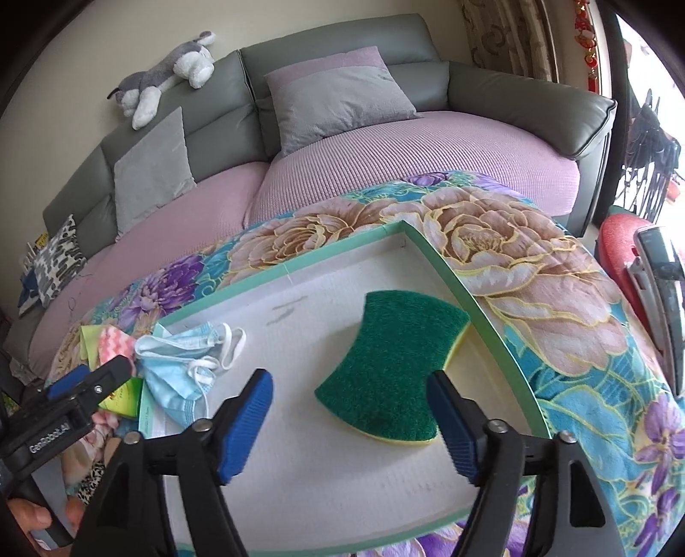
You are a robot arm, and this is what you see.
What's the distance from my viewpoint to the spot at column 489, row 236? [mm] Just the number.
228

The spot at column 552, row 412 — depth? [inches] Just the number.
4.7

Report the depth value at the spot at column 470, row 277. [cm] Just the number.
20.6

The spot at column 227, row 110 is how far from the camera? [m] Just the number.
0.724

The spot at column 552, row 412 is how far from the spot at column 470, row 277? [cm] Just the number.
12.9

